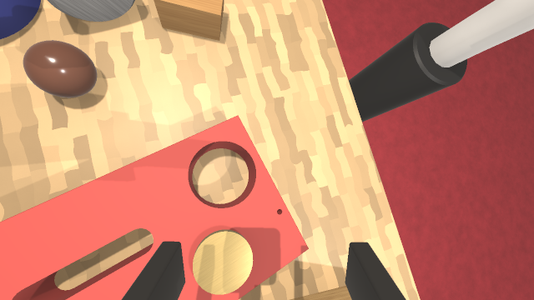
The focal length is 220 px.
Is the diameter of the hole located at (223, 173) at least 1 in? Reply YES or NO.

YES

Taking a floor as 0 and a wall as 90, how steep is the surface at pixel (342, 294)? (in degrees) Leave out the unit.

90

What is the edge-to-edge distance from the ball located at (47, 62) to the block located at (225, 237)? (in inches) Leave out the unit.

3

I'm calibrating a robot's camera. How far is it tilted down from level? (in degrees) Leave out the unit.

73

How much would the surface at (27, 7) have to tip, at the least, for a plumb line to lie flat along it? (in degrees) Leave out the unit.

5

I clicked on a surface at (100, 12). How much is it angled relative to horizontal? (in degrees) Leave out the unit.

90

